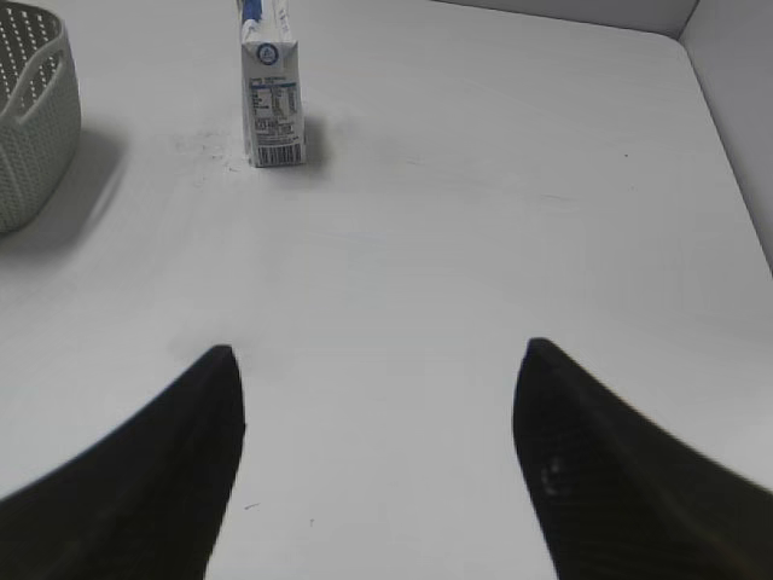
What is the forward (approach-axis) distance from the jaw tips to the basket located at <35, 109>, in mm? 267 millimetres
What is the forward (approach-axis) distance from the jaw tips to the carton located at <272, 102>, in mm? 323 millimetres
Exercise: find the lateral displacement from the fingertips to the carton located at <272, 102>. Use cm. left 7.0 centimetres
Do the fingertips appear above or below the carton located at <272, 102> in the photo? below
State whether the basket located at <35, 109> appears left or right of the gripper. left
